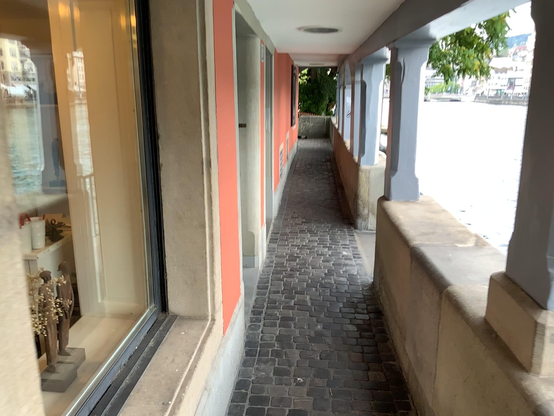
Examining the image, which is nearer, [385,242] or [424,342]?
[424,342]

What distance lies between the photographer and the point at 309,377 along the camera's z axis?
2.52m

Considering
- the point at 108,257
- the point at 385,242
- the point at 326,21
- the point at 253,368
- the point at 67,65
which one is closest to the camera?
the point at 67,65

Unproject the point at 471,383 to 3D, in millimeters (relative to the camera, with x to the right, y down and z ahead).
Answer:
(682, 599, 1573)

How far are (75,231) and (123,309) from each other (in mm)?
437

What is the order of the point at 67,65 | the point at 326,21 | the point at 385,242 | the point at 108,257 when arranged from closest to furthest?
1. the point at 67,65
2. the point at 108,257
3. the point at 385,242
4. the point at 326,21

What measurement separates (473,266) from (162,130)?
4.96 ft

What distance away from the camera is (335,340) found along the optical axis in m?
2.92

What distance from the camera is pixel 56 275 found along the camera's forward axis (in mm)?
1641

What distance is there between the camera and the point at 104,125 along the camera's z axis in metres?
1.96

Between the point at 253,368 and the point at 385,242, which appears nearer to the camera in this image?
the point at 253,368

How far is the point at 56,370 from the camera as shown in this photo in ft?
5.37

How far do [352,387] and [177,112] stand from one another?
166 cm

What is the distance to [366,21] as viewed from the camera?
11.7 feet

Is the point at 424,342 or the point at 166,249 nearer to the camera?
the point at 166,249

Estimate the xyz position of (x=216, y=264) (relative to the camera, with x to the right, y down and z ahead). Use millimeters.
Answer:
(-247, 248, 2031)

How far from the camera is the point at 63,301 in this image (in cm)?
169

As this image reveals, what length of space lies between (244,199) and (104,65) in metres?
1.79

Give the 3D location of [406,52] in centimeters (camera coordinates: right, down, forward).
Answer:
(92, -107, 316)

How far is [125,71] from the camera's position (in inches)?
73.5

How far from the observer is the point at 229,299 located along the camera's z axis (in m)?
2.39

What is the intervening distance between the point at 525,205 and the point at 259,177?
295cm

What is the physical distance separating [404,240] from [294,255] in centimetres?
207
